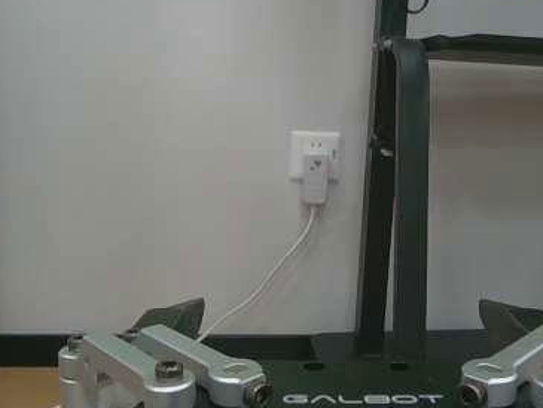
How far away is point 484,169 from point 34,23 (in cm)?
80.2

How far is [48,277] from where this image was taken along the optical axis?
104.5 cm

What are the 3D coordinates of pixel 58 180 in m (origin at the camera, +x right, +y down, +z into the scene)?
(-0.357, -0.040, 1.007)

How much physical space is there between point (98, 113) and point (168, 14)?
20.2 centimetres

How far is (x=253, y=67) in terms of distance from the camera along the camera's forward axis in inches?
38.40

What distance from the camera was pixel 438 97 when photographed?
984mm

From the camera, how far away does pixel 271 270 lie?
1056 mm

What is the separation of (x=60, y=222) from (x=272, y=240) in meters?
0.36

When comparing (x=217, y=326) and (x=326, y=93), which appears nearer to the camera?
(x=326, y=93)

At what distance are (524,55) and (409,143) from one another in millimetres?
193

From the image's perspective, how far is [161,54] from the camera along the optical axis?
38.00 inches

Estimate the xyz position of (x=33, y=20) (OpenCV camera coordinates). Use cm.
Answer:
(-38.0, -29.6, 94.6)

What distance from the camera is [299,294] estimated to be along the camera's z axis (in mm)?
1068

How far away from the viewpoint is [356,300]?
0.97 m

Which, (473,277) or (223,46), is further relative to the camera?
(473,277)

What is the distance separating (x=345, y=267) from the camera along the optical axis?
1.06 meters

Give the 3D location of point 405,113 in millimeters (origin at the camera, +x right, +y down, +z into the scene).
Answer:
(172, -116, 734)

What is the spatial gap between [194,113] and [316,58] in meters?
0.23

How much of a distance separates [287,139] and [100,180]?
326 mm

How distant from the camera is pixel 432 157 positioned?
1.02m
